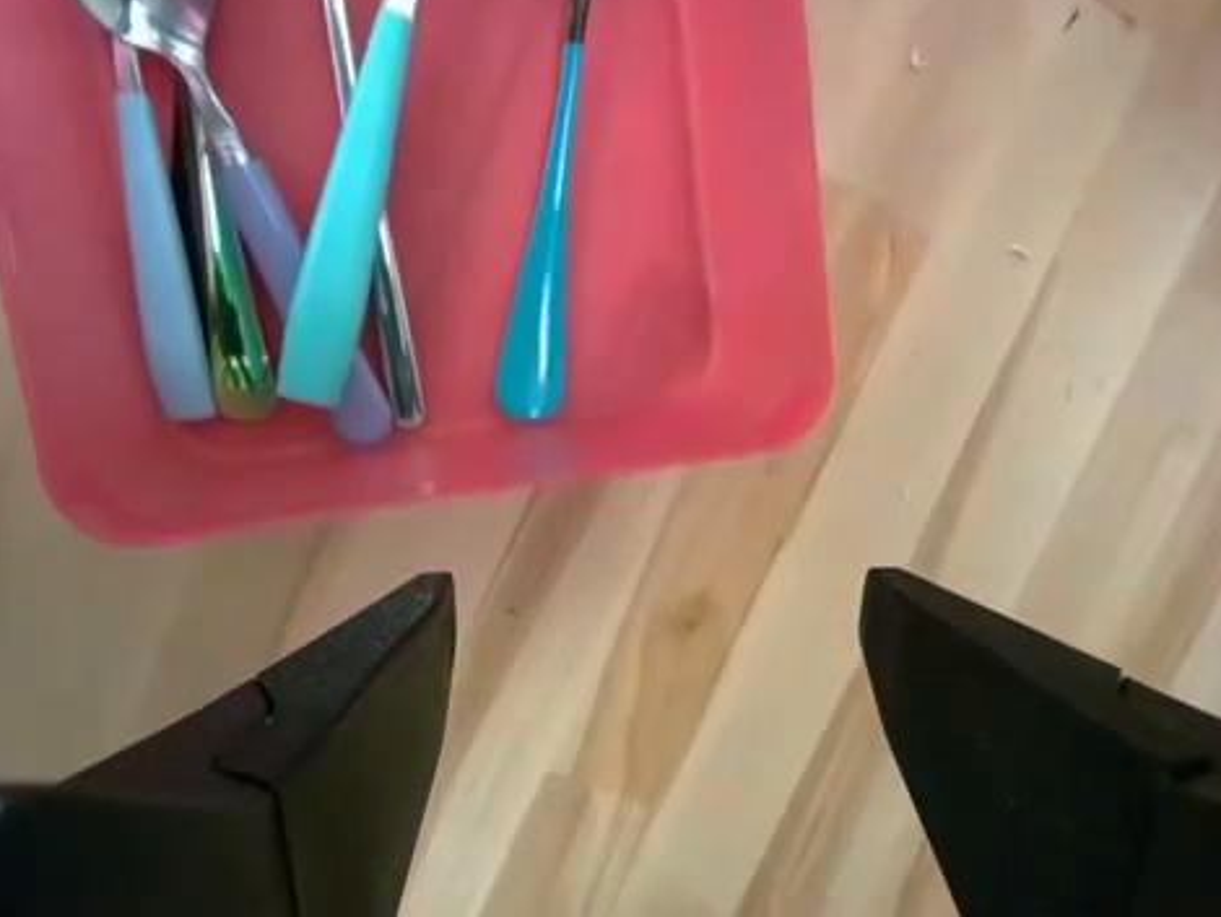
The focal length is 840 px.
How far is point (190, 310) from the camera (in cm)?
23.3
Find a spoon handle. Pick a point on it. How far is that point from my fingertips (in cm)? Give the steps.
Where the fingertips would meet: at (661, 603), depth ~ 11.0 cm
Spoon handle: at (170, 323), depth ~ 23.2 cm
Ahead = object depth - fingertip depth = 23.2 - 11.0 = 12.2 cm
Right of the fingertips ~ -12.5 cm
Down from the fingertips ~ -5.6 cm
Straight-line distance = sqrt(ahead**2 + right**2 + down**2) = sqrt(12.2**2 + (-12.5)**2 + (-5.6)**2) = 18.3 cm
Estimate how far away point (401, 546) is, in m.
0.267
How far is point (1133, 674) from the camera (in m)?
0.317
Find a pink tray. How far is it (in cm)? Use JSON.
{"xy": [700, 320], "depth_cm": 27.1}
